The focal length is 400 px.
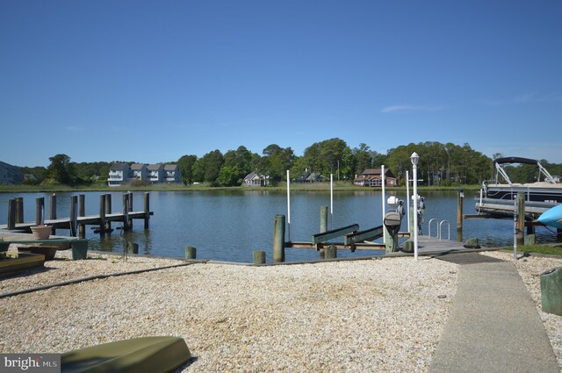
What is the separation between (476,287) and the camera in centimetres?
828

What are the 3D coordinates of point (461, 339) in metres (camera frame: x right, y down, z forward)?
(2.45, 2.07, 5.47)

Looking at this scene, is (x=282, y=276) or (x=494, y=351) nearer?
(x=494, y=351)

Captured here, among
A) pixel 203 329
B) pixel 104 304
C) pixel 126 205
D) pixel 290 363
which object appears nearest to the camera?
pixel 290 363

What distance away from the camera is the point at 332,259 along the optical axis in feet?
39.2

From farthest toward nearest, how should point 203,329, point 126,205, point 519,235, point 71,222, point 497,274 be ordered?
point 126,205 > point 71,222 > point 519,235 > point 497,274 > point 203,329

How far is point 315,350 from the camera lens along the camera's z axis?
521 cm

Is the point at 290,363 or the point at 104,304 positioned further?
the point at 104,304

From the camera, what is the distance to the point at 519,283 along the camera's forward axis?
28.1ft

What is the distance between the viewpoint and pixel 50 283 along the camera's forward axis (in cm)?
873

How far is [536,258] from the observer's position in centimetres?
1155

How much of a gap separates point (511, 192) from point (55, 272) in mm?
29848

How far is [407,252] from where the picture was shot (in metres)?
12.8

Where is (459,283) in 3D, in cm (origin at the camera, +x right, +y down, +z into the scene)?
(382, 209, 862)

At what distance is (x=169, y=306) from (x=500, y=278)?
7125 mm

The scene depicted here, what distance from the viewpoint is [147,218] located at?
103 feet

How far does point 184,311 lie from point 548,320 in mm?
5847

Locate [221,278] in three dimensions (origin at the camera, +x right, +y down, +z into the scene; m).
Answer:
(-1.42, 2.20, 9.63)

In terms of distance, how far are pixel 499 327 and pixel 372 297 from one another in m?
2.26

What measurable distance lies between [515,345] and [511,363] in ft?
2.15

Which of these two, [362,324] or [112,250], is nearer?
[362,324]

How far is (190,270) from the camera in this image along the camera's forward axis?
10.7m

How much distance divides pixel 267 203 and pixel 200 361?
5041cm
